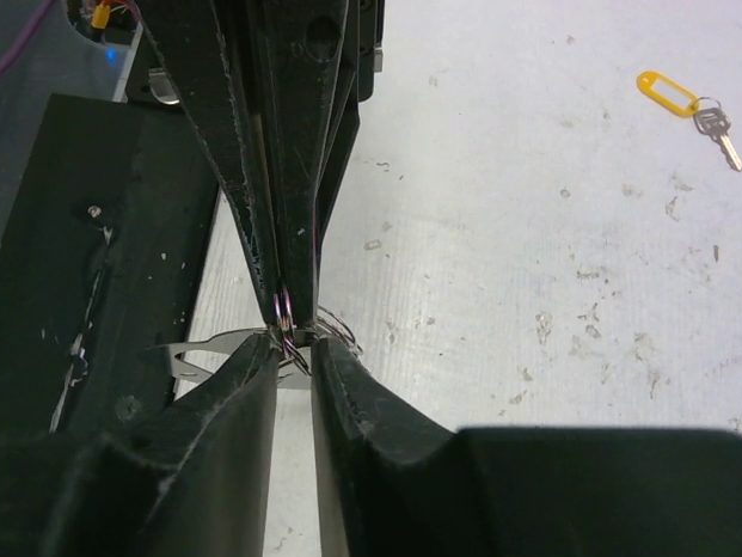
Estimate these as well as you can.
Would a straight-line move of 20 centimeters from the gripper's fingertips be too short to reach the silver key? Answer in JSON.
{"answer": true}

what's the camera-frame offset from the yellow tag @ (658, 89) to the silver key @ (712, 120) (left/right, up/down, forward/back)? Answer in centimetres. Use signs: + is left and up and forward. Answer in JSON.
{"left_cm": -3.6, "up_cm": -2.6, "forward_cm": -0.7}

